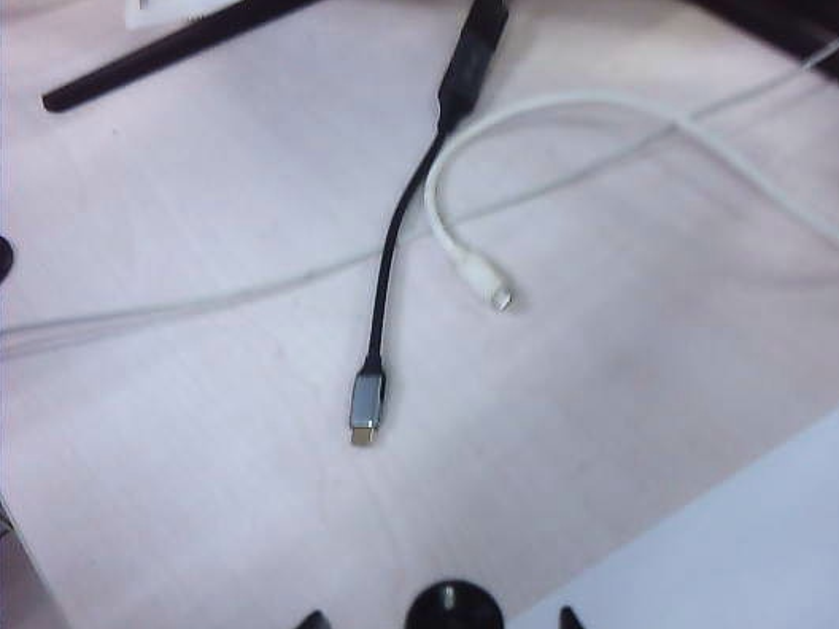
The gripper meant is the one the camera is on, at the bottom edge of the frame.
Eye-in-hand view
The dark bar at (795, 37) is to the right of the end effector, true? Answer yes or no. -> yes
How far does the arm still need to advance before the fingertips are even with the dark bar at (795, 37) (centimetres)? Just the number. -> 35.9
